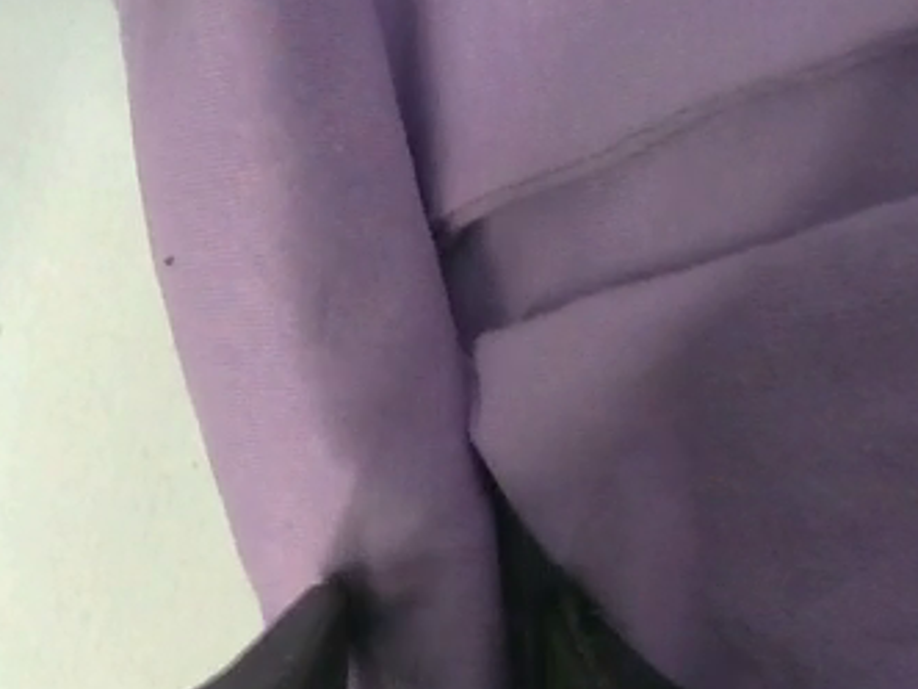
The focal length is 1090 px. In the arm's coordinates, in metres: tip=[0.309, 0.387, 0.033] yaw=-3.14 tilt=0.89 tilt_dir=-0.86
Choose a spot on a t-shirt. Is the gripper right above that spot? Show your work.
T-shirt: at (800, 228)
Where the gripper would land: (443, 606)
Gap right in the picture ≈ 0.044 m
Gap up in the picture ≈ 0.051 m
Picture right, in the arm's axes = (cos(yaw), sin(yaw)) = (cos(-3.14), sin(-3.14)) = (-1.000, -0.002)
Picture up, in the arm's axes = (-sin(yaw), cos(yaw)) = (0.002, -1.000)
Move = gap right × picture right + gap up × picture up = 0.044 × (-1.000, -0.002) + 0.051 × (0.002, -1.000) = (-0.044, -0.051) m
Goal = tip + move = (0.309, 0.387) + (-0.044, -0.051) = (0.265, 0.336) m
Distance to move = √((-0.044)² + (-0.051)²) = 0.067 m
Lined up (within 0.02 m)? 0.067 ≥ 0.02, so no
